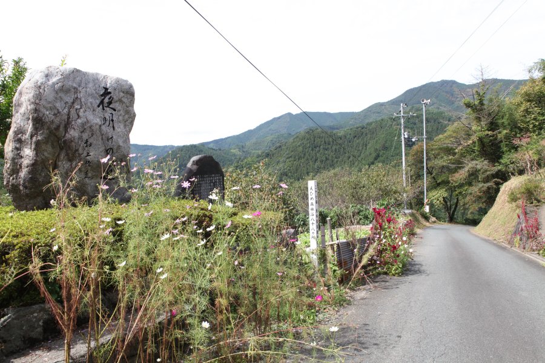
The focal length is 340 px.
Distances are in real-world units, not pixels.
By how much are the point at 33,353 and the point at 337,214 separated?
16.3m

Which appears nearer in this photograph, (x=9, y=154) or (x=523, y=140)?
(x=9, y=154)

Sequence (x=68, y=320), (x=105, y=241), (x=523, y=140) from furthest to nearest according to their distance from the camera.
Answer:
1. (x=523, y=140)
2. (x=105, y=241)
3. (x=68, y=320)

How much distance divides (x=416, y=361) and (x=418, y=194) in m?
42.0

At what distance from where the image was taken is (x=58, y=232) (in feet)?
8.35

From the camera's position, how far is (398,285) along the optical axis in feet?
22.3

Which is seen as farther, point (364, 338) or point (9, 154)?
point (9, 154)

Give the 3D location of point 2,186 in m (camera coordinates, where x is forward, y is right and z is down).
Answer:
(14.27, -11.46, 0.19)

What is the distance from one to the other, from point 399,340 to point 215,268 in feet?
9.06

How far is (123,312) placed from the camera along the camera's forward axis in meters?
2.46

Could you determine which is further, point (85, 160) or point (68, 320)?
point (85, 160)

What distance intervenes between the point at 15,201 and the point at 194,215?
451cm

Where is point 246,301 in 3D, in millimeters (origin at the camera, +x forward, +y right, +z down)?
(3438, -263, 1226)

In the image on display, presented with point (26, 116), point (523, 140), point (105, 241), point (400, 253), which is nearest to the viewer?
point (105, 241)

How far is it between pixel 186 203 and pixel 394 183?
23490mm

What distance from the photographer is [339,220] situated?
57.8ft

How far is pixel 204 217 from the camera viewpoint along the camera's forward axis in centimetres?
497

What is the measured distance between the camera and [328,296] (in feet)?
18.4

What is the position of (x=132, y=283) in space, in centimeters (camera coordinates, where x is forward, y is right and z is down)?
(274, -114, 83)

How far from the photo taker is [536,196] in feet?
48.2

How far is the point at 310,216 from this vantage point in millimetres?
6605

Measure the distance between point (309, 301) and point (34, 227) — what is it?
3.60 m

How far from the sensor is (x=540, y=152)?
67.4 ft
